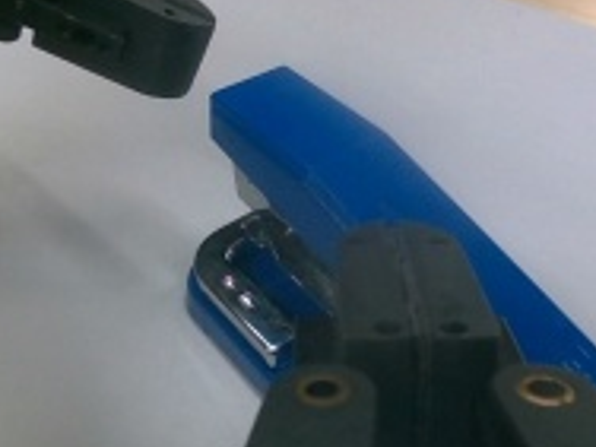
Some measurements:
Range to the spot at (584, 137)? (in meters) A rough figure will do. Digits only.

0.24

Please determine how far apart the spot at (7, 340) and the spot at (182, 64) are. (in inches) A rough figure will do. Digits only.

3

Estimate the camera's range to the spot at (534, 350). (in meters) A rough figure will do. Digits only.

0.10

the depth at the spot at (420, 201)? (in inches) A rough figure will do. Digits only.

5

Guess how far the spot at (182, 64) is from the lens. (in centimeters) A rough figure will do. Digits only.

18

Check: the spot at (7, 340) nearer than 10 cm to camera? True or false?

false

